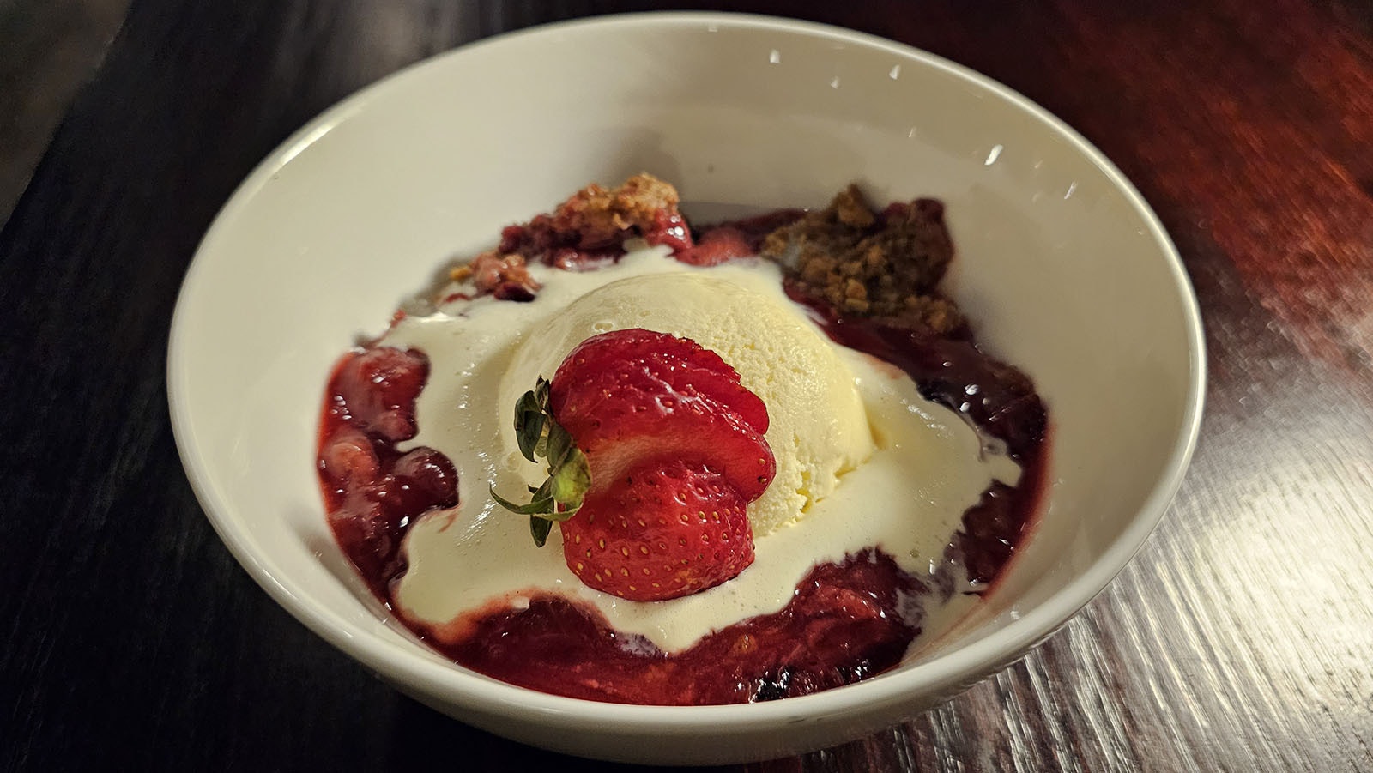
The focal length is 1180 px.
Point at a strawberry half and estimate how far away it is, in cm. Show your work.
Location: (645, 464)
Edge pixels: (607, 335), (686, 594)
Apparent size = √((686 - 607)² + (594 - 335)²) = 271 px
Real size ≈ 3.8 cm
Depth = focal length · real size / apparent size = 1180 · 3.8 / 271 = 16.5 cm
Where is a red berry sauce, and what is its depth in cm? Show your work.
Location: (736, 655)
Edge pixels: (329, 523), (1033, 518)
Apparent size = √((1033 - 329)² + (523 - 518)²) = 704 px
Real size ≈ 10.9 cm
Depth = focal length · real size / apparent size = 1180 · 10.9 / 704 = 18.3 cm
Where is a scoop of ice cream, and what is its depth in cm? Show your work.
Location: (746, 347)
Edge pixels: (578, 299), (872, 439)
Apparent size = √((872 - 578)² + (439 - 299)²) = 326 px
Real size ≈ 5.7 cm
Depth = focal length · real size / apparent size = 1180 · 5.7 / 326 = 20.6 cm
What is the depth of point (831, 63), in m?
0.244
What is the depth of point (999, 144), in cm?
22.5
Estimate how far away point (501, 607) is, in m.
0.175
